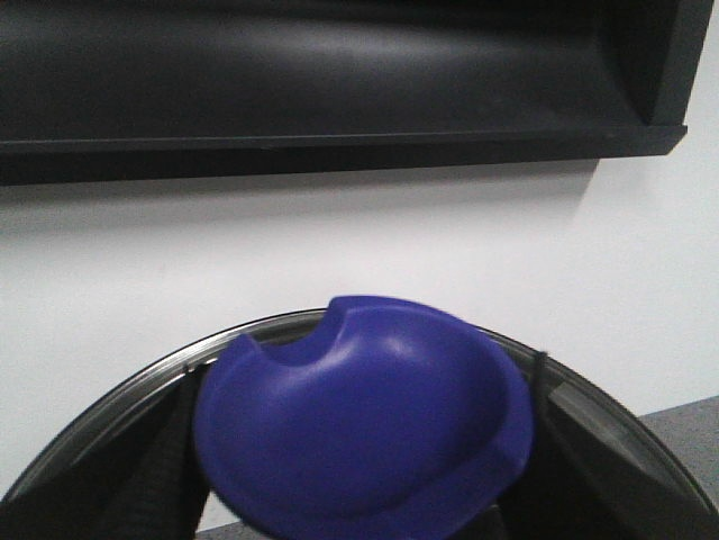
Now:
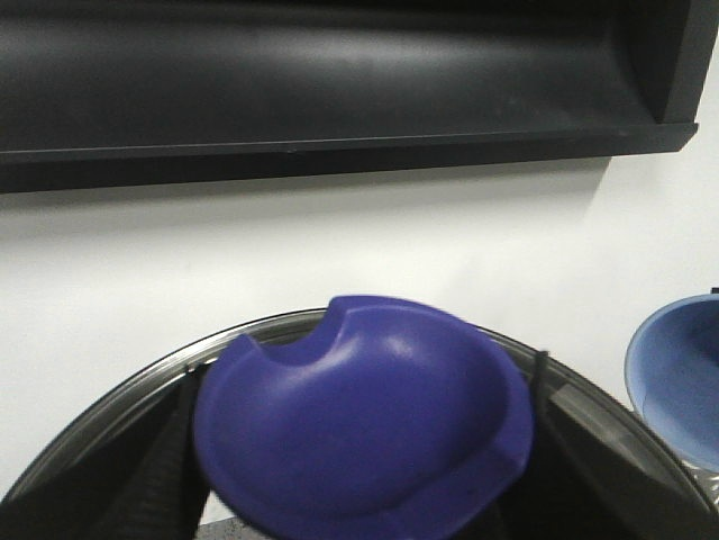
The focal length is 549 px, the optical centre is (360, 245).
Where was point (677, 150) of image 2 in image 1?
[666, 153]
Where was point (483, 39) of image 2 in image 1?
[469, 36]
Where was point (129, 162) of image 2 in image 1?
[95, 154]
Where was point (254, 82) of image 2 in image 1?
[230, 74]
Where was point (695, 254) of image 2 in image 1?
[684, 260]
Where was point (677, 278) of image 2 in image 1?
[665, 284]
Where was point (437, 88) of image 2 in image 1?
[421, 85]
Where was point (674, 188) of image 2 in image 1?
[662, 193]
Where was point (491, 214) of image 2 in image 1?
[477, 216]
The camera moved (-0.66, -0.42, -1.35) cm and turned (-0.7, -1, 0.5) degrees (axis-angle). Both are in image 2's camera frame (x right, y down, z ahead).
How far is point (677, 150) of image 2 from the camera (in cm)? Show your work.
In image 1: (666, 153)
Lens distortion: small
Corrected for the turn = (666, 153) rotated by (0.7, 1, -0.5) degrees = (679, 142)
Disparity in y = 142 - 150 = -8 px, too small to triangulate
Estimated depth ~ 44.8 cm
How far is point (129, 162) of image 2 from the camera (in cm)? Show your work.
In image 1: (95, 154)
Lens distortion: small
Corrected for the turn = (95, 154) rotated by (0.7, 1, -0.5) degrees = (105, 150)
Disparity in x = 105 - 129 = -24 px
Pixels from centre = 105 - 360 = -255 px
Depth = (focal length * move right - pixels from centre * move ahead) / disparity = (549 * (-0.66) - (-255) * (-1.35)) / (-24) = (-362.34 - 344.25) / (-24) = -706.59 / (-24) = 29.4 cm
